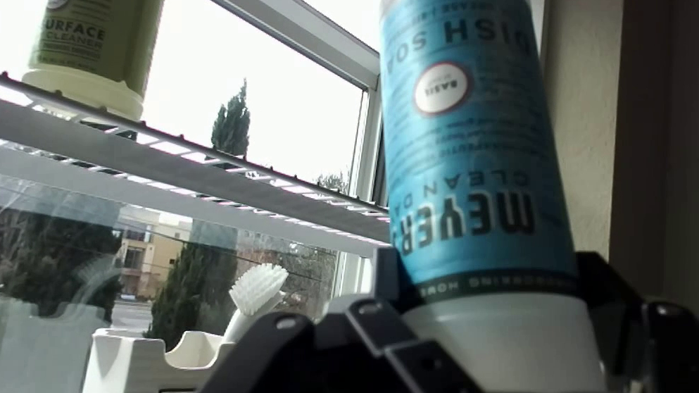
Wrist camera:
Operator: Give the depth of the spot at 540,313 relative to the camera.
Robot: Around 5.0 inches.
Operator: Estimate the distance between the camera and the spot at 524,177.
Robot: About 5.7 inches.
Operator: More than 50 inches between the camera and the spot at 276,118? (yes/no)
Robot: no
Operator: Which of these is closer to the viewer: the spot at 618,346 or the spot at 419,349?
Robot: Looks like the spot at 419,349.
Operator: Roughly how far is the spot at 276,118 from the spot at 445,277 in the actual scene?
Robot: Best guess: 30.6 inches.
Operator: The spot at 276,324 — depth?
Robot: About 4.5 inches.
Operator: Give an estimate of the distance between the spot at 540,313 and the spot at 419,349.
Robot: Estimated: 1.8 inches.
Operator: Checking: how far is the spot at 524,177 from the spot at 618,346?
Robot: About 2.0 inches apart.
